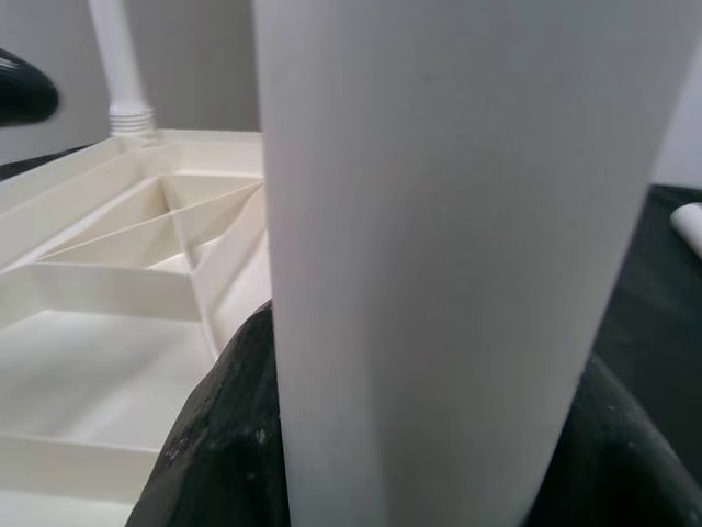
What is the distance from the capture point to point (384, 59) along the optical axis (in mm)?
47

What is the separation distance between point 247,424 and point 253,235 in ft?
0.981

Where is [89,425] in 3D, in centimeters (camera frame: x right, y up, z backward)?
(-11.2, -7.2, -18.7)

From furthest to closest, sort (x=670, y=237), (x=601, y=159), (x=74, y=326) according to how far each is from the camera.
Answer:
(x=670, y=237), (x=74, y=326), (x=601, y=159)

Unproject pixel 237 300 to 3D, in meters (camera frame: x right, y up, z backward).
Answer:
(-0.072, -0.027, -0.278)

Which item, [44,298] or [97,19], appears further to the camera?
[97,19]

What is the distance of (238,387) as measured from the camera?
2.46 inches

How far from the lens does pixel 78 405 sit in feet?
0.653

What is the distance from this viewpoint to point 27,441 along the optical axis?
171 mm

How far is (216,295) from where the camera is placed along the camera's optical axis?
27.7 centimetres

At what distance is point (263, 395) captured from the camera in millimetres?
61

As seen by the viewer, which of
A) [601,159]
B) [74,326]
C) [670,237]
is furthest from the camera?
[670,237]

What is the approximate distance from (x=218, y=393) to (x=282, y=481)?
15 millimetres

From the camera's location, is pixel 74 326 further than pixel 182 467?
Yes

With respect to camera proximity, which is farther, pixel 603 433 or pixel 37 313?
pixel 37 313

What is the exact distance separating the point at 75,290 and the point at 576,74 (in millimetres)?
289

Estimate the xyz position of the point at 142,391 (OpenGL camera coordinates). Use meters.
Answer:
(-0.101, -0.064, -0.211)

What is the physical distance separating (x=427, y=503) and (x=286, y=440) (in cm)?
2.0

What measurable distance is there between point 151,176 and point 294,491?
44.9 cm

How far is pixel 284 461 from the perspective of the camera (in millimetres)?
61

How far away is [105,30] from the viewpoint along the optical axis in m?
0.467

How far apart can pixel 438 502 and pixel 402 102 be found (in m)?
0.049

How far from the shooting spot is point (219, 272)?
29.4 centimetres
